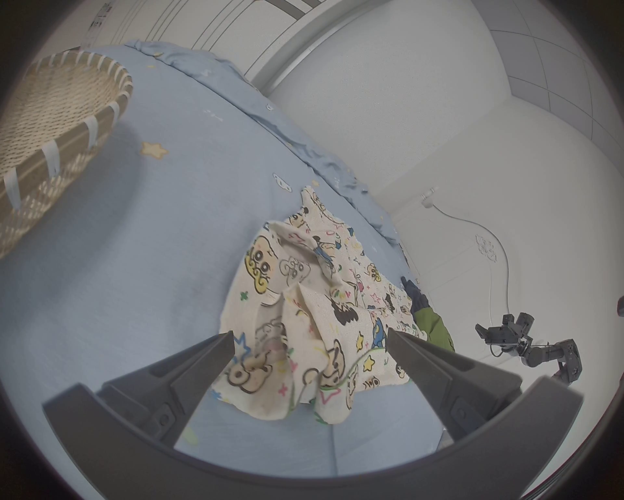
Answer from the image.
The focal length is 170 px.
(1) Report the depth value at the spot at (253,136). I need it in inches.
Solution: About 14.3 in from the camera.
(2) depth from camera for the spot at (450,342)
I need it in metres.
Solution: 0.501 m or so.
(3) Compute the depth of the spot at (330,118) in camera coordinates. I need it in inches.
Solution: I'd estimate 49.8 in.
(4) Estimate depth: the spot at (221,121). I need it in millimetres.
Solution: The spot at (221,121) sits about 286 mm away.
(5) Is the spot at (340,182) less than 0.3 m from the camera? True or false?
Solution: False
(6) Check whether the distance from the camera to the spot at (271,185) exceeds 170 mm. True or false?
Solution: True
